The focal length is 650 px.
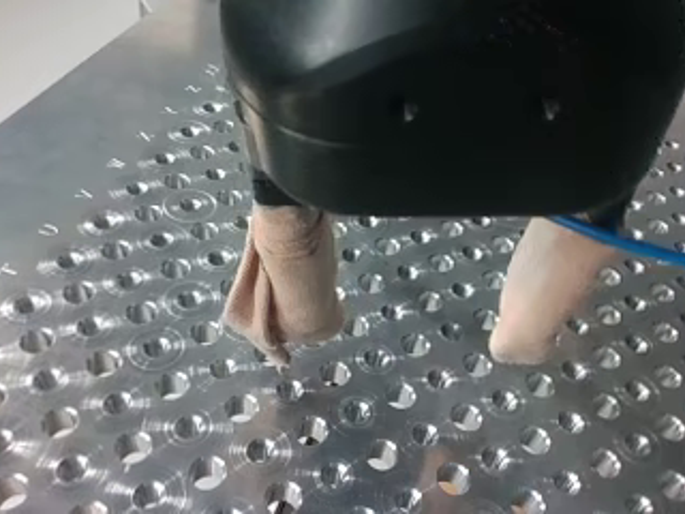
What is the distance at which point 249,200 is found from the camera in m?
0.24

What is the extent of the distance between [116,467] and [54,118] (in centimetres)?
15.5

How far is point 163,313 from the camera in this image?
7.85 inches

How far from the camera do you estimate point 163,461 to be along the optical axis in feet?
0.54

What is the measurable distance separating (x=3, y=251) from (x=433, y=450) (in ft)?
0.47

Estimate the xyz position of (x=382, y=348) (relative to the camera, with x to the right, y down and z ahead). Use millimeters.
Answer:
(12, 28, 199)

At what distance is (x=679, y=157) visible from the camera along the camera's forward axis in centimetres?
30.3

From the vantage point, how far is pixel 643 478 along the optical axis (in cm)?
17.6

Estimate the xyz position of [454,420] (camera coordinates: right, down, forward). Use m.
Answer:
(0.032, 0.047, 0.184)

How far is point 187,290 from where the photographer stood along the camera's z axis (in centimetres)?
20.7

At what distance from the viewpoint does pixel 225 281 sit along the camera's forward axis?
0.21 meters

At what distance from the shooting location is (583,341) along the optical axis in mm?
211

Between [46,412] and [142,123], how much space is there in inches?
5.24

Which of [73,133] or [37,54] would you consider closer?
[73,133]

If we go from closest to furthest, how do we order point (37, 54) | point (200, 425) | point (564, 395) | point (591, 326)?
point (200, 425)
point (564, 395)
point (591, 326)
point (37, 54)

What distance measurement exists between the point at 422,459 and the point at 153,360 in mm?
80

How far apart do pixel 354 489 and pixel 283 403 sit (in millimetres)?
31

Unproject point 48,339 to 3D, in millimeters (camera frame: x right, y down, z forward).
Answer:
(-82, 23, 189)

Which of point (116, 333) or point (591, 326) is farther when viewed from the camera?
point (591, 326)

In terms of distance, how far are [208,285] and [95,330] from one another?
1.39 inches

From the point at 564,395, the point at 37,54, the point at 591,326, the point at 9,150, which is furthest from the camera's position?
the point at 37,54

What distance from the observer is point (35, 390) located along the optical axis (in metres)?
0.18
